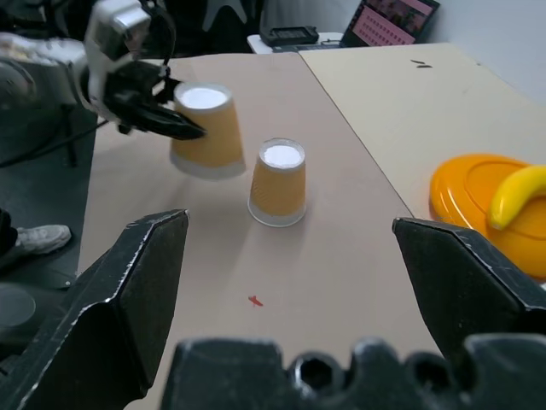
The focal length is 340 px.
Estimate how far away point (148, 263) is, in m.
0.069
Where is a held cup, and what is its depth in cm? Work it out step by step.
Pixel: (206, 125)
Endpoints: (208, 84), (208, 178)
Span in the image = 178 - 84 = 94 px
True span ≈ 10.4 cm
Depth = focal length * true span / span in the image = 340 * 10.4 / 94 = 37.6 cm
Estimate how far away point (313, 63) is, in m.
0.696
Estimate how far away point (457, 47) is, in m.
0.795
